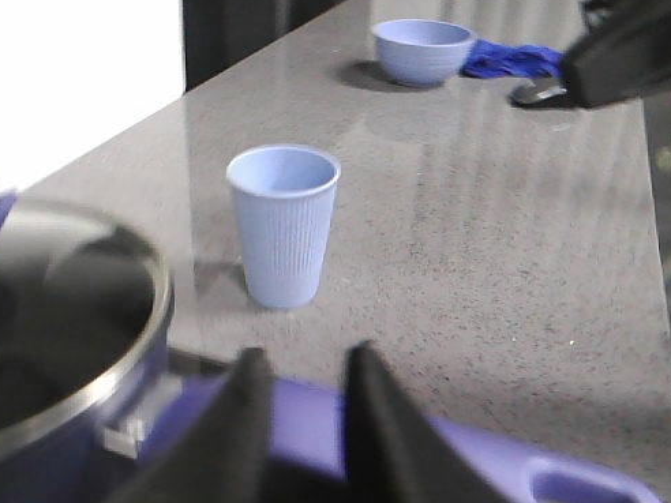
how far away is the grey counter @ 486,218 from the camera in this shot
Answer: 0.660 meters
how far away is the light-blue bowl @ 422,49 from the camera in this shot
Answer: 0.921 meters
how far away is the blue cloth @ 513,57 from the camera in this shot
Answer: 1.069 meters
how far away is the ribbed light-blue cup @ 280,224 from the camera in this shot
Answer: 0.478 meters
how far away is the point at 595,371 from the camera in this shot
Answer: 0.487 meters
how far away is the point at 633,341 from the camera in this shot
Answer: 0.520 meters
